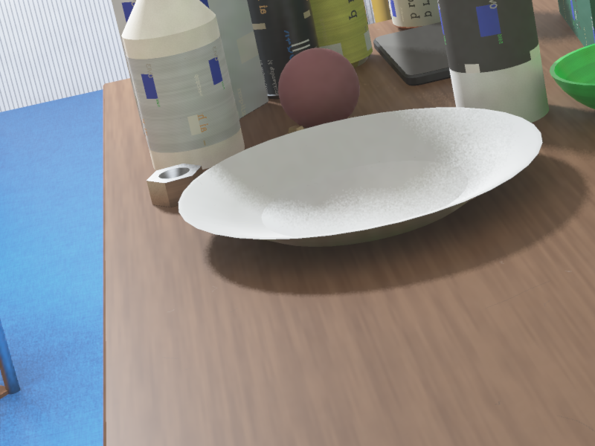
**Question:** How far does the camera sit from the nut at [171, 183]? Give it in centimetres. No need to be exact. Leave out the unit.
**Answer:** 106

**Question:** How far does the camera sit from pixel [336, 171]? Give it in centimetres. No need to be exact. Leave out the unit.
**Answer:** 105

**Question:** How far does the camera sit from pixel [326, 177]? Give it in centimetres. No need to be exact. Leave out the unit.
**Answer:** 105

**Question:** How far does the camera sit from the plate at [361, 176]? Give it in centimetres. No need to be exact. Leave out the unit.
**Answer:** 103

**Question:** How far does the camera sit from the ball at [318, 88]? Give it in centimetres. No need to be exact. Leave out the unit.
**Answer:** 113

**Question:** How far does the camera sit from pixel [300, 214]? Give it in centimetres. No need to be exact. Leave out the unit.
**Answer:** 99

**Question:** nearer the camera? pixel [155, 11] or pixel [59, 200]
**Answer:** pixel [155, 11]

